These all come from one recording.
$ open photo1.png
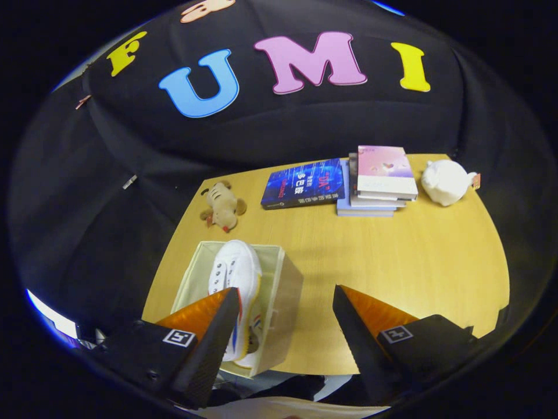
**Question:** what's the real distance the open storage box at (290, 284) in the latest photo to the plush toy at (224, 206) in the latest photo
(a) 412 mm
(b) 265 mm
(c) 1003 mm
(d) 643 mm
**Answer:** a

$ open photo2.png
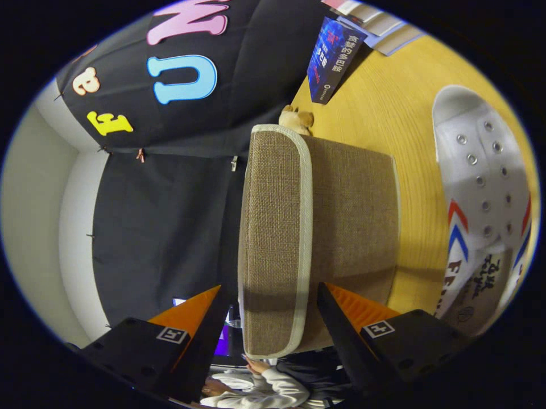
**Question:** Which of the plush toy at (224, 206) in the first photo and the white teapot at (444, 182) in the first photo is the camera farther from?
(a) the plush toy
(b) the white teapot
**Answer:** a

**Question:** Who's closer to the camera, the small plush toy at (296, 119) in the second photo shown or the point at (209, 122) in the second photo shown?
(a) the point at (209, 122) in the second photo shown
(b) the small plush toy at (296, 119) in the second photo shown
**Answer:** b

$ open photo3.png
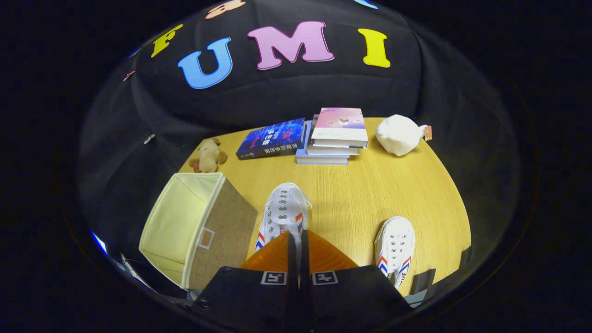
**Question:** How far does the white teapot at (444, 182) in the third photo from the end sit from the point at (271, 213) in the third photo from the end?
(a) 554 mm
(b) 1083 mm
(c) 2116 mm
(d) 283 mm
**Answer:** a

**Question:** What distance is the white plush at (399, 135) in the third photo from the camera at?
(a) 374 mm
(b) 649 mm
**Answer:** a

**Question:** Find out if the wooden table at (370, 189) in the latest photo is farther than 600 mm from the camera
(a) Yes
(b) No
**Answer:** b

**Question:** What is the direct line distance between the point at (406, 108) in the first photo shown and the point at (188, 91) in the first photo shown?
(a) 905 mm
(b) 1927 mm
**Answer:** a

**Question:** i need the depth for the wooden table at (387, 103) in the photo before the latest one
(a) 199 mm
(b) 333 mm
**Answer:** a

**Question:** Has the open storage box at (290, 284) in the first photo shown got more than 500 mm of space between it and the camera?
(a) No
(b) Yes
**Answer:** a

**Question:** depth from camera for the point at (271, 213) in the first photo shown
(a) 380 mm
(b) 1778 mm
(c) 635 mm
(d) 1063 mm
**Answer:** c

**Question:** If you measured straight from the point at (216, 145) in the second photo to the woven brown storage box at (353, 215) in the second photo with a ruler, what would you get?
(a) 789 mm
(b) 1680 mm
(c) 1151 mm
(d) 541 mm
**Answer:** c

